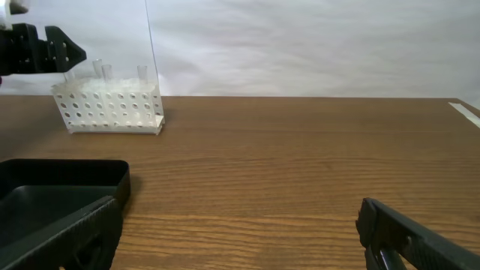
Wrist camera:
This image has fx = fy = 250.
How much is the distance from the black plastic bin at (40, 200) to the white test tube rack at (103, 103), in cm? Approximately 19.2 centimetres.
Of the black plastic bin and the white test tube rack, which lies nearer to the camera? The black plastic bin.
